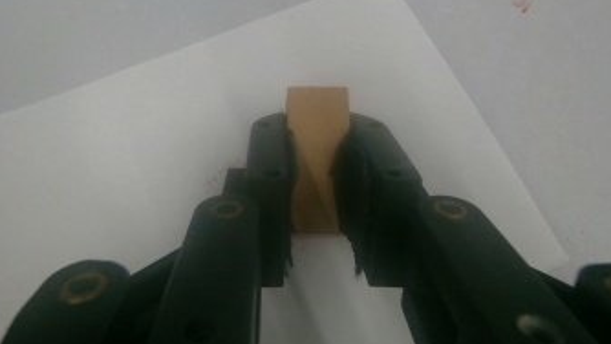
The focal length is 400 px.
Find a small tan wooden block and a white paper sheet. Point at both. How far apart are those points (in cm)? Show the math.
Small tan wooden block: at (317, 105), depth ≈ 9.5 cm
White paper sheet: at (90, 169), depth ≈ 11.1 cm
Gap across the image ≈ 6.4 cm
Depth gap = 11.1 - 9.5 = 1.6 cm
Total distance = √(gap across the image² + depth gap²) = √(6.4² + 1.6²) = 6.6 cm
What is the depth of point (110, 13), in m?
0.12
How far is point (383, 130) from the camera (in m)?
0.09
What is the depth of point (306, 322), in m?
0.10
